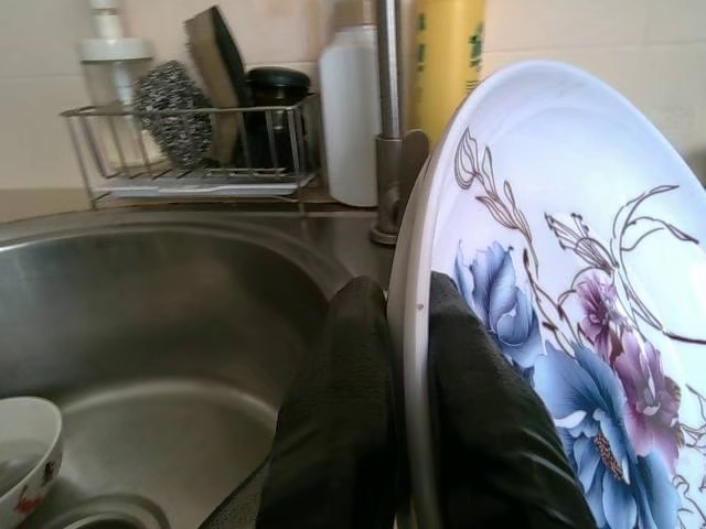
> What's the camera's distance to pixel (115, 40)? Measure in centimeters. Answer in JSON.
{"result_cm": 40.5}
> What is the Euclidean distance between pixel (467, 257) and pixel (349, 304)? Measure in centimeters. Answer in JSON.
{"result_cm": 6.0}
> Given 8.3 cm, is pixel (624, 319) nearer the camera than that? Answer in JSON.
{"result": false}
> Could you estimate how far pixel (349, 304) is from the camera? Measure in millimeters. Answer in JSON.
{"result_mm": 74}
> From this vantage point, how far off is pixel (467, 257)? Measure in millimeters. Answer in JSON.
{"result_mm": 124}
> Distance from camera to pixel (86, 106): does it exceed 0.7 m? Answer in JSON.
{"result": false}
